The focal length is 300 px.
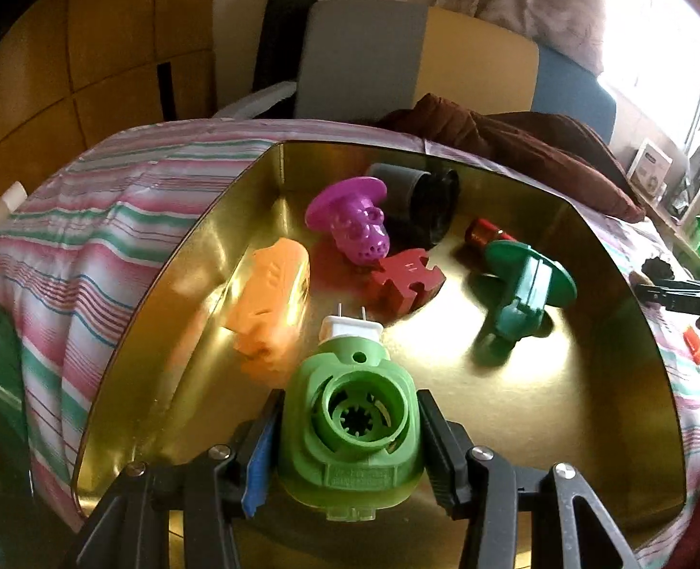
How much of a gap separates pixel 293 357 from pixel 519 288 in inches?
5.20

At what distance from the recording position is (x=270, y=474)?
0.262 ft

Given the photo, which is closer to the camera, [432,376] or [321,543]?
[321,543]

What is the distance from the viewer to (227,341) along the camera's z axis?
0.489ft

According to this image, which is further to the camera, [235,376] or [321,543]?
[235,376]

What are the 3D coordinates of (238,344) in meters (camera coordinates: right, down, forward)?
(-0.054, 0.028, 0.135)

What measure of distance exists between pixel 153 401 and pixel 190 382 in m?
0.024

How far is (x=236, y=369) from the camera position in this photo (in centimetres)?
13.9

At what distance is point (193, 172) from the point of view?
29.3 centimetres

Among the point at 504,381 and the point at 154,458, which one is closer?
the point at 154,458

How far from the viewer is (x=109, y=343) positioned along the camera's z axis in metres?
0.140

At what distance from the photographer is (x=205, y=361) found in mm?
138

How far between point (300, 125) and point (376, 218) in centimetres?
32.0

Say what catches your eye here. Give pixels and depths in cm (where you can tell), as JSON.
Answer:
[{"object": "small orange block", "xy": [693, 343]}, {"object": "gold box", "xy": [173, 288], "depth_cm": 12.2}, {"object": "black cylinder", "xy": [426, 200], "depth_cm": 20.1}]

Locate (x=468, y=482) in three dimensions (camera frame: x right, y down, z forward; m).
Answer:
(0.034, 0.054, 0.064)

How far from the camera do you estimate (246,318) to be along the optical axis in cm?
12.8

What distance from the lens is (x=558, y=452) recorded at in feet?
0.383

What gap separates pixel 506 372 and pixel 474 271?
0.266 ft
